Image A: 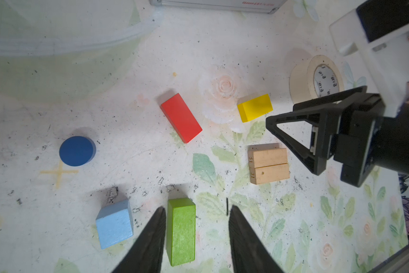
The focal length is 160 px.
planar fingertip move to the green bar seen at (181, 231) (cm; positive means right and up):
[-1.9, -10.0]
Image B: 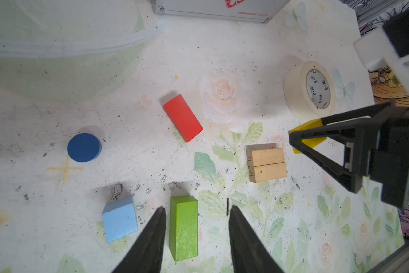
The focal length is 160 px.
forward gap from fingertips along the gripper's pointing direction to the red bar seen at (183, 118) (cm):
14.7
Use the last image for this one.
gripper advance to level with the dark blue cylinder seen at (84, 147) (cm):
8.8
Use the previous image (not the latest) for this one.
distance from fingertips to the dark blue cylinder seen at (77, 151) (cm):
15.2
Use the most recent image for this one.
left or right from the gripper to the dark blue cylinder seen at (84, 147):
left
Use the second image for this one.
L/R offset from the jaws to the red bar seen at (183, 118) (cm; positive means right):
-1.9
